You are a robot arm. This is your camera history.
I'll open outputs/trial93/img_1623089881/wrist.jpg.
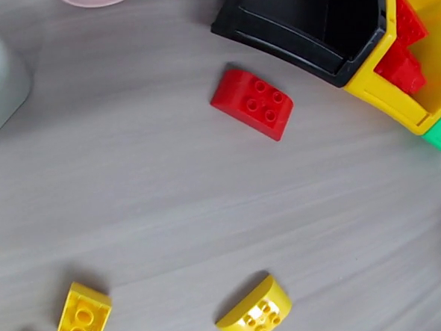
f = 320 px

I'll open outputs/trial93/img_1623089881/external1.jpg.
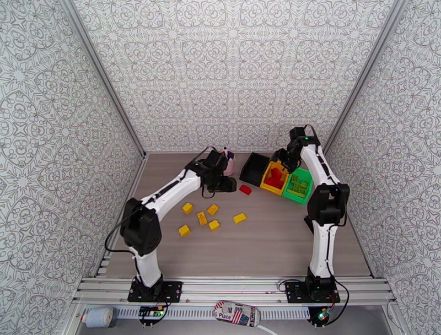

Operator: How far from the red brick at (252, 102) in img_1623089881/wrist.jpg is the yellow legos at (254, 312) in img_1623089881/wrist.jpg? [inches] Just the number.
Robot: 6.3
